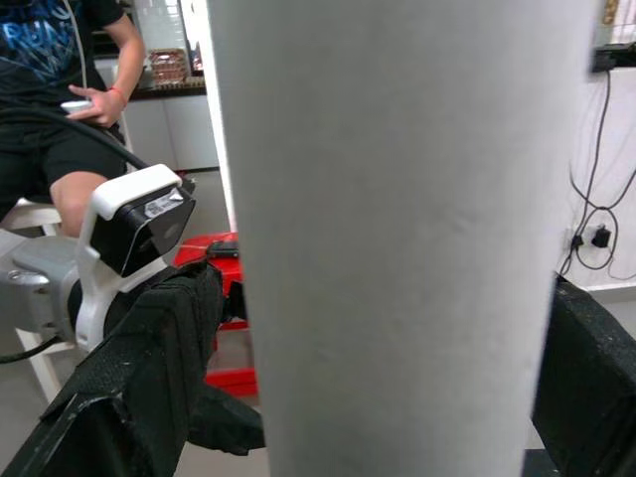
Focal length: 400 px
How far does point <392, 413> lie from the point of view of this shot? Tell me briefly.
Estimated at 2.5 inches.
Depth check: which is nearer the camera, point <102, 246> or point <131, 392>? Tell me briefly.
Point <131, 392>, it seems.
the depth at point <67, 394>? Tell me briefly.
Maybe 2.4 inches.
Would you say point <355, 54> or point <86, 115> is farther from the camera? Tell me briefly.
Farther: point <86, 115>
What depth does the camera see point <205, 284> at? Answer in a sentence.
I'd say 3.8 inches.
